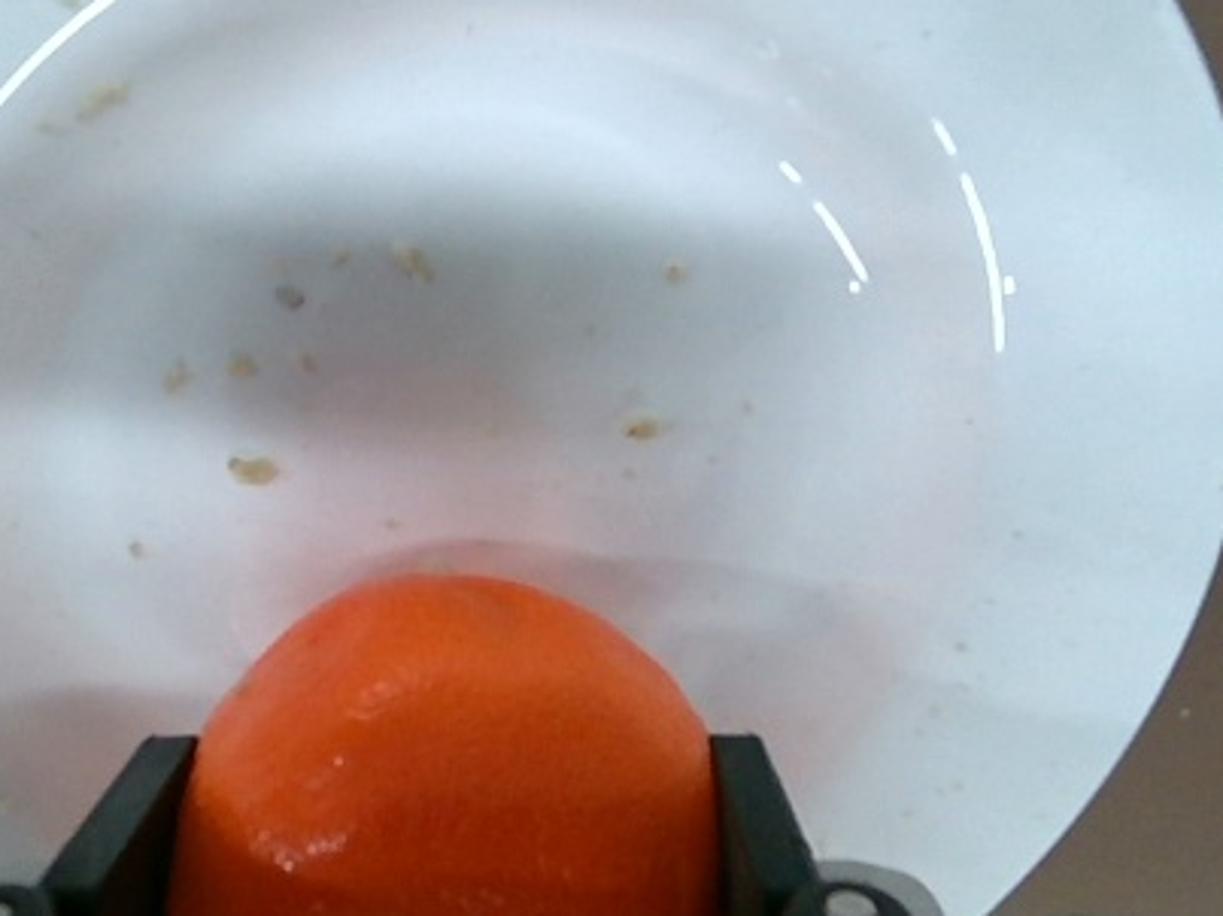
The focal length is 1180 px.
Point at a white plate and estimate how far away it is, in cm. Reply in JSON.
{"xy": [511, 71], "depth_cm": 16.4}
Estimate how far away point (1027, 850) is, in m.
0.196
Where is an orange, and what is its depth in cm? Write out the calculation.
Pixel: (450, 820)
Edge pixels: (183, 814), (714, 814)
Size in the image = 714 − 183 = 531 px
Actual size ≈ 6.0 cm
Distance = focal length × actual size ÷ size in the image = 1180 × 6.0 ÷ 531 = 13.3 cm
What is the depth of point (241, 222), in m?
0.165
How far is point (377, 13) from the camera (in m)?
0.156
